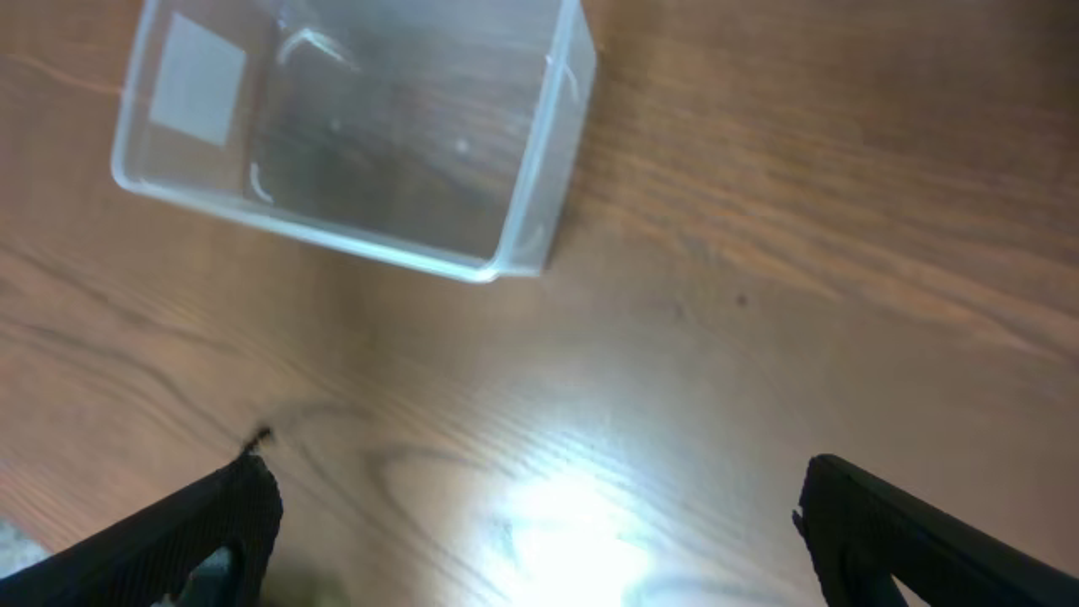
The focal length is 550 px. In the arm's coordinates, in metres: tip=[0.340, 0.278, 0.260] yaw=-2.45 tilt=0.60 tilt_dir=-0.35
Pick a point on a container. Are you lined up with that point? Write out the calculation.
Container: pixel (361, 125)
Spot straight below the gripper: (676, 389)
Offset right in the picture ≈ -0.244 m
Offset up in the picture ≈ 0.204 m
Picture right, in the arm's axes = (cos(yaw), sin(yaw)) = (cos(-2.45), sin(-2.45)) = (-0.770, -0.638)
Picture up, in the arm's axes = (-sin(yaw), cos(yaw)) = (0.638, -0.770)
Move = offset right × picture right + offset up × picture up = -0.244 × (-0.770, -0.638) + 0.204 × (0.638, -0.770) = (0.318, -0.001) m
Goal = tip + move = (0.340, 0.278) + (0.318, -0.001) = (0.658, 0.277) m
Distance to move = √(0.318² + (-0.001)²) = 0.318 m
Lined up (within 0.02 m)? 0.318 ≥ 0.02, so no
